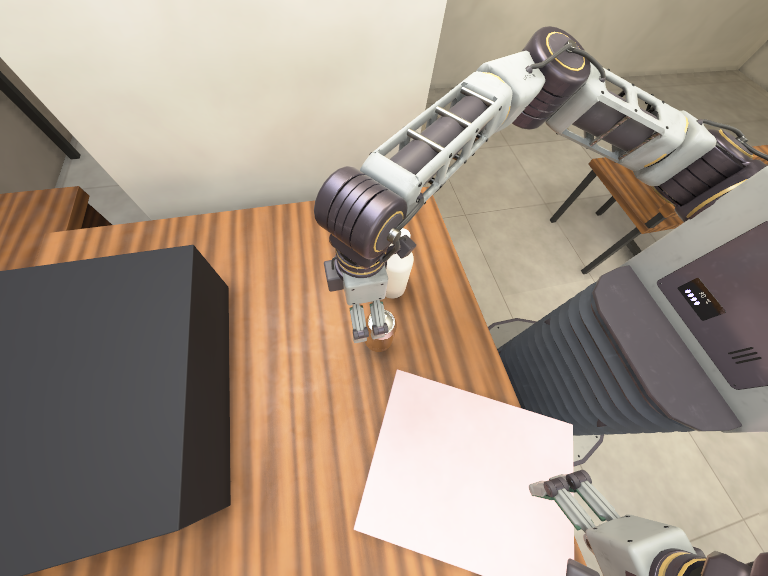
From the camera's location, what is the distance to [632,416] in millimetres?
574

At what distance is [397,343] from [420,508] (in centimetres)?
32.1

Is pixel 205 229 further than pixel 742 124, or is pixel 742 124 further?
pixel 742 124

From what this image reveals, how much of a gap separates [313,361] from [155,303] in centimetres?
31.7

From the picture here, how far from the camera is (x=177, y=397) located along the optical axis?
1.504 feet

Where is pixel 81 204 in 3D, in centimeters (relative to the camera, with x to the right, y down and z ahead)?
(-108.7, -30.0, 107.4)

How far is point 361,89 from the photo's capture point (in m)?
0.750

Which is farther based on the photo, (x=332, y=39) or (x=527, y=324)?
(x=527, y=324)

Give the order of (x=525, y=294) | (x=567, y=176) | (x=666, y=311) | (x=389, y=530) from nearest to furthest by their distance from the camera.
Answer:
1. (x=389, y=530)
2. (x=666, y=311)
3. (x=525, y=294)
4. (x=567, y=176)

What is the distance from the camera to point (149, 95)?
25.80 inches

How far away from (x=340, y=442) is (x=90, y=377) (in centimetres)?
43.0

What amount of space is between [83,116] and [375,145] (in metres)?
0.684

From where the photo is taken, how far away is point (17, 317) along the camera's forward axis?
0.496 meters

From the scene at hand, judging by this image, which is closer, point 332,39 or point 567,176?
point 332,39

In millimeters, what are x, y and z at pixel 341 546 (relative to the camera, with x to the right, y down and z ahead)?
(-75, 459, 531)

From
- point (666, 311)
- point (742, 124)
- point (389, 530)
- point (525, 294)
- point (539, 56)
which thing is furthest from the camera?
point (742, 124)

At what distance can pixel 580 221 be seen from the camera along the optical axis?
200.4 centimetres

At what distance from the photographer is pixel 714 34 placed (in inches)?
109.37

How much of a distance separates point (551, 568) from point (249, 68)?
3.786 ft

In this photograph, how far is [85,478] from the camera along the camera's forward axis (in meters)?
0.404

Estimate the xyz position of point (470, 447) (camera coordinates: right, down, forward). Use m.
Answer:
(0.178, 0.328, 0.614)

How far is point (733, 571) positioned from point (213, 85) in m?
1.008

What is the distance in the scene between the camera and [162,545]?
0.513 m
